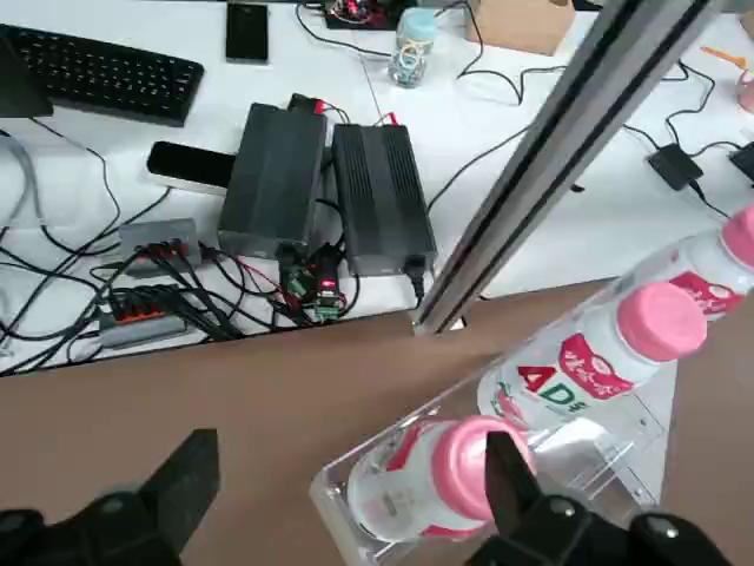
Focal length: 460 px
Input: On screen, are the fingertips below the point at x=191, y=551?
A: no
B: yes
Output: A
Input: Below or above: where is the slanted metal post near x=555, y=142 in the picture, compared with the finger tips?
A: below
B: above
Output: B
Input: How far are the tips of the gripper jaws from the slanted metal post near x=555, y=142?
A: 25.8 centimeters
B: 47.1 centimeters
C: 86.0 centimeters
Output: A
